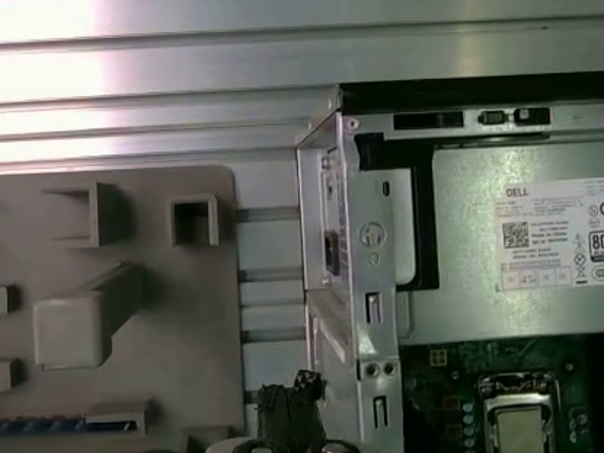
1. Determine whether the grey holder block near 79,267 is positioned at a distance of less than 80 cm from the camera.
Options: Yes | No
Yes
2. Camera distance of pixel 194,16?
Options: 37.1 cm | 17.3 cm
37.1 cm
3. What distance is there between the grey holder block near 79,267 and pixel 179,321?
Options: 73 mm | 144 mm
73 mm
